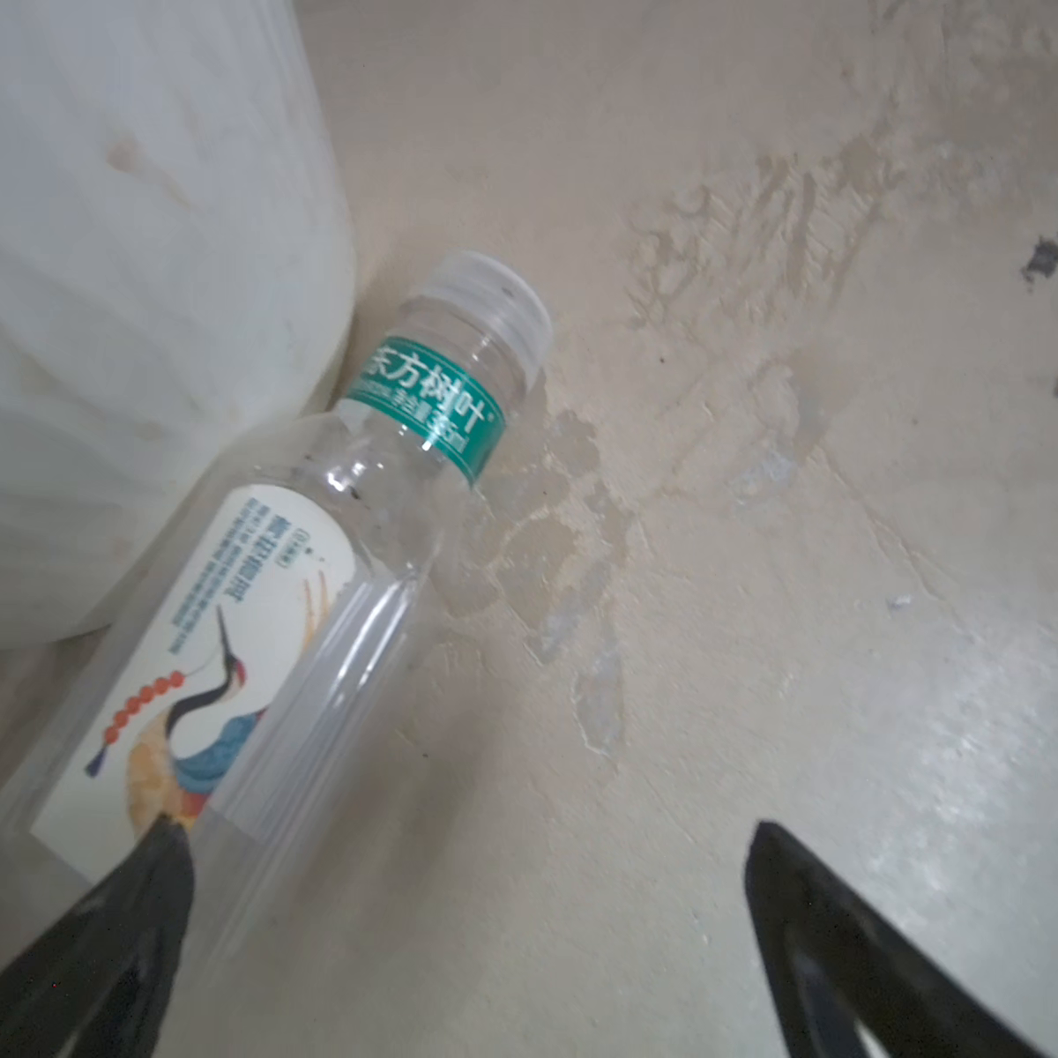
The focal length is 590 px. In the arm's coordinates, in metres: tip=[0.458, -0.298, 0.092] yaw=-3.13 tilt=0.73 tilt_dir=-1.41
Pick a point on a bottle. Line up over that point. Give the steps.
Bottle: pixel (210, 721)
Spot straight below the gripper: (497, 779)
Gap right in the picture ≈ -0.050 m
Gap up in the picture ≈ 0.019 m
Picture right, in the arm's axes = (cos(yaw), sin(yaw)) = (cos(-3.13), sin(-3.13)) = (-1.000, -0.012)
Picture up, in the arm's axes = (-sin(yaw), cos(yaw)) = (0.012, -1.000)
Move = gap right × picture right + gap up × picture up = -0.050 × (-1.000, -0.012) + 0.019 × (0.012, -1.000) = (0.050, -0.018) m
Target = tip + move = (0.458, -0.298) + (0.050, -0.018) = (0.508, -0.316) m
Distance to move = √(0.050² + (-0.018)²) = 0.053 m
Lined up already (within 0.02 m)? 0.053 ≥ 0.02, so no
